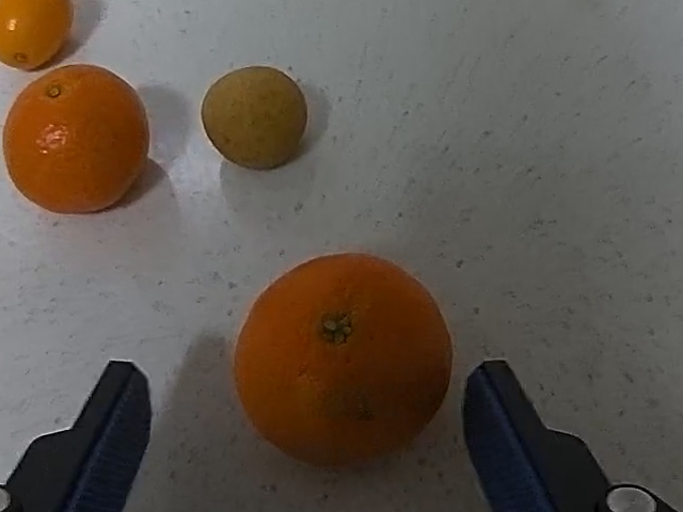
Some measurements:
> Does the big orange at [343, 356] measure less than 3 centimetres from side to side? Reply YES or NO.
NO.
